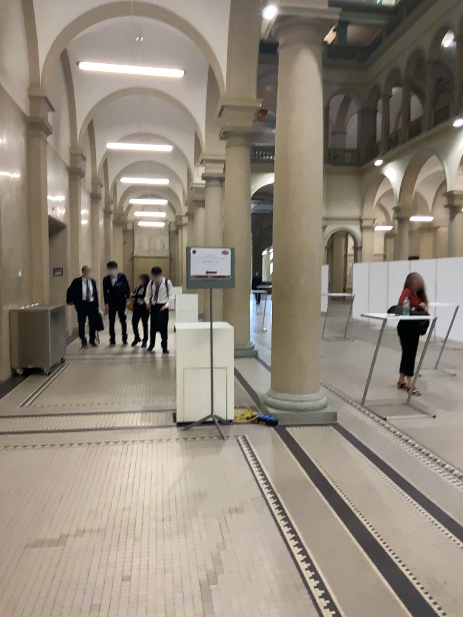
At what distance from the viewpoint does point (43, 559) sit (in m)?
2.76

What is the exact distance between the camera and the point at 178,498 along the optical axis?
3.51 m

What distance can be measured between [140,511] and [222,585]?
1.01 metres

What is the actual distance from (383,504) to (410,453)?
3.86ft

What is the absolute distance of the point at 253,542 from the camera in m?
2.95

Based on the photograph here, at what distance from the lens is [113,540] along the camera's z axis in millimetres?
2979

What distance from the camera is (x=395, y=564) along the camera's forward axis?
2.74 metres

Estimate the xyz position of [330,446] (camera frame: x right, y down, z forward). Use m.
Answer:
(0.90, 1.30, 4.63)

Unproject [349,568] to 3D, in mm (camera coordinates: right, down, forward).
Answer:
(627, 1407, 2701)

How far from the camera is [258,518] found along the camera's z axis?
3252mm

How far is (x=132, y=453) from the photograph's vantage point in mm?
4434

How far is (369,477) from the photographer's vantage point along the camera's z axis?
3.92 metres

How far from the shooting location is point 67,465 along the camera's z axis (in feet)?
13.4

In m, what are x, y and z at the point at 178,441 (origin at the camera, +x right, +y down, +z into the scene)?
(-0.49, 1.31, 4.83)
